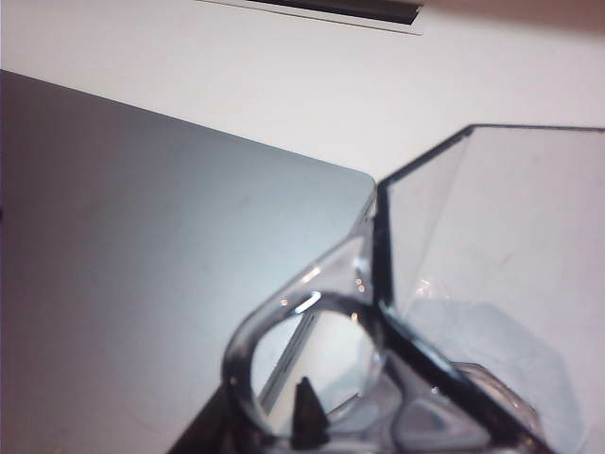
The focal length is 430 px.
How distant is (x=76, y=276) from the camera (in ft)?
0.563

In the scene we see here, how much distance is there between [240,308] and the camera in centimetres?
16.1

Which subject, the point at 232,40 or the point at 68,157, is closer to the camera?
the point at 68,157

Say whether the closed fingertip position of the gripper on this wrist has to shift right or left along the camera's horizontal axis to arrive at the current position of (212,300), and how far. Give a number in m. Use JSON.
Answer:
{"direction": "left", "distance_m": 0.027}

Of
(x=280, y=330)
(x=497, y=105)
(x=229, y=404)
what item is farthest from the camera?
(x=497, y=105)

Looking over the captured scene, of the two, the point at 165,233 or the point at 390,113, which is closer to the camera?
the point at 165,233

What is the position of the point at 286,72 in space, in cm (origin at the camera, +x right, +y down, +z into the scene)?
(-1.6, -11.5, 32.3)

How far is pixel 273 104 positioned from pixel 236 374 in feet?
0.653

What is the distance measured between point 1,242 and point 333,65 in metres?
0.245

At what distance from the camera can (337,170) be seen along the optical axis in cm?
21.3

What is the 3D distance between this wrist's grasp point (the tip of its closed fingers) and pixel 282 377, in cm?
6.1

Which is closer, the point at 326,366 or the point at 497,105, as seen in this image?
the point at 326,366

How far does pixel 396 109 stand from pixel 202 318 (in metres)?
0.196

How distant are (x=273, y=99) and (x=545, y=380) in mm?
228

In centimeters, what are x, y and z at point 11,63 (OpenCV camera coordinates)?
(-23.5, -12.9, 34.1)

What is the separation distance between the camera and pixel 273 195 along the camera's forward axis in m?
0.202

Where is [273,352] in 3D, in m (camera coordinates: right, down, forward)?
(-0.012, 0.044, 0.149)

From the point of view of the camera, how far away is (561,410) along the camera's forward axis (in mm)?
153

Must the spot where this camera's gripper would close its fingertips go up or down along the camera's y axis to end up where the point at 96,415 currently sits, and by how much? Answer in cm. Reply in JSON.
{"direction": "down", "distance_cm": 2.2}

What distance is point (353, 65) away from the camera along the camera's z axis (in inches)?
12.91

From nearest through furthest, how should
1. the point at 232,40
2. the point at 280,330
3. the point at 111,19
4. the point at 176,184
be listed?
the point at 280,330 < the point at 176,184 < the point at 232,40 < the point at 111,19

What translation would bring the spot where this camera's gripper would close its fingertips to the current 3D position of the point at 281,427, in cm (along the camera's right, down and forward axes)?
(0.0, 3.3, 5.4)

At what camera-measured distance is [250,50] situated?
13.74 inches

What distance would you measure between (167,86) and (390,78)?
0.531ft

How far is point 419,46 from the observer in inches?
13.67

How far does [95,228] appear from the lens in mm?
189
